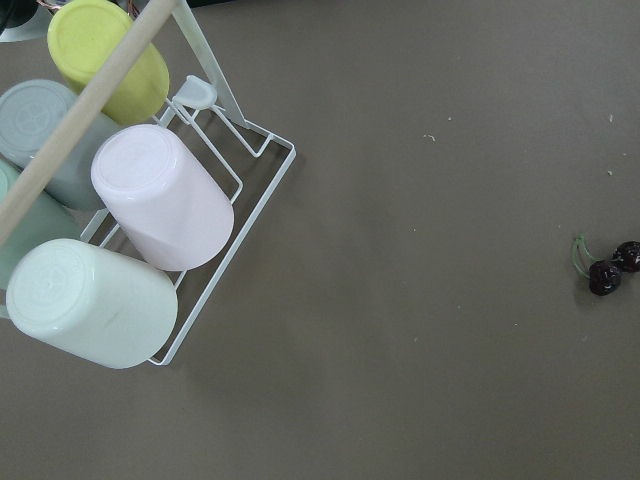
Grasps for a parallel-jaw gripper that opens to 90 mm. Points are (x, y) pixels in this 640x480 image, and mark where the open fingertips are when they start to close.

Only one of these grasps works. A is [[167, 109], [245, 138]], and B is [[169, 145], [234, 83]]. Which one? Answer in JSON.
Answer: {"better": "A", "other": "blocked"}

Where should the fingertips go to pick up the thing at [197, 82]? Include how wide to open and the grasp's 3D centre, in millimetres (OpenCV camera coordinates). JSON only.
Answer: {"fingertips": [[189, 140], [218, 89]], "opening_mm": 41, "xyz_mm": [-78, -86, 311]}

